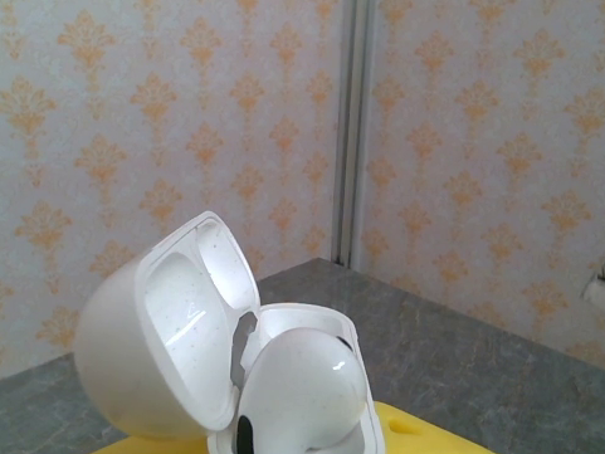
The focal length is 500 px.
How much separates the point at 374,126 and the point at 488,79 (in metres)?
0.195

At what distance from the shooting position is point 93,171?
54.5 cm

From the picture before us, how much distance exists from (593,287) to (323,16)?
24.96 inches

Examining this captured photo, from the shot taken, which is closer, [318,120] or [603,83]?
[603,83]

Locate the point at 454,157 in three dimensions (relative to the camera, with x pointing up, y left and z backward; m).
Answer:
(0.099, -0.220, -0.728)

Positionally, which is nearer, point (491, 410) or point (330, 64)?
point (491, 410)

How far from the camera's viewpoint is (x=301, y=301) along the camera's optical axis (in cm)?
71.5

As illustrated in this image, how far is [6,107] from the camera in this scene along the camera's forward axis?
46.8 centimetres

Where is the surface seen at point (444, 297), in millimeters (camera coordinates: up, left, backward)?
(-112, -225, -789)

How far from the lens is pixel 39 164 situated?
501 mm

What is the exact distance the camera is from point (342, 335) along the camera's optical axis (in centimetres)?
9.2

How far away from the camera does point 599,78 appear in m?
0.585

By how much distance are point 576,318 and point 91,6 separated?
0.689 metres

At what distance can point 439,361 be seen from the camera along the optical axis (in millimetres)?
586

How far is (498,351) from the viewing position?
0.609m

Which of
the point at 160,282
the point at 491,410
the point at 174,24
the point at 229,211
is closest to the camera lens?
the point at 160,282

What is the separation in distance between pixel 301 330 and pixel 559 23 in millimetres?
668

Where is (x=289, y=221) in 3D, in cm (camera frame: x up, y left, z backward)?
(0.8, 2.1, -79.9)

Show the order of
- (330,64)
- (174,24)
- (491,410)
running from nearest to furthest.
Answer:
(491,410) → (174,24) → (330,64)

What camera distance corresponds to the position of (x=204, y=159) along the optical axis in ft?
2.134

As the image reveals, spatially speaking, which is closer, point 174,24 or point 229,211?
point 174,24

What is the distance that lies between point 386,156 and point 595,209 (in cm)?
30.8

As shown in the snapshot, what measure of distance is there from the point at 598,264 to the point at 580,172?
11.7cm
